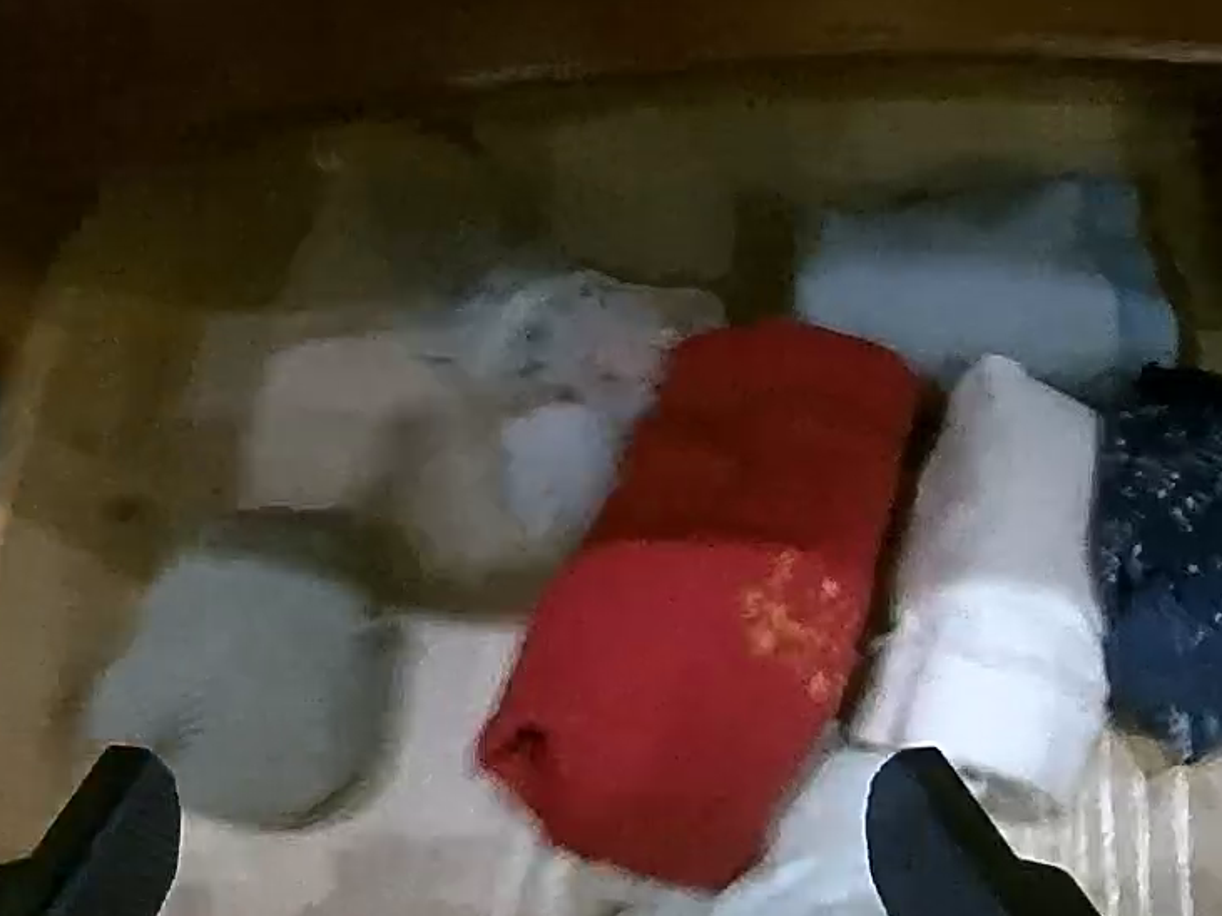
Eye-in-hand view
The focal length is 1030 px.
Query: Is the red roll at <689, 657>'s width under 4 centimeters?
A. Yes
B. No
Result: B.
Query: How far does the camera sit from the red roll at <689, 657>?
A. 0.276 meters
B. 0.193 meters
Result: B.
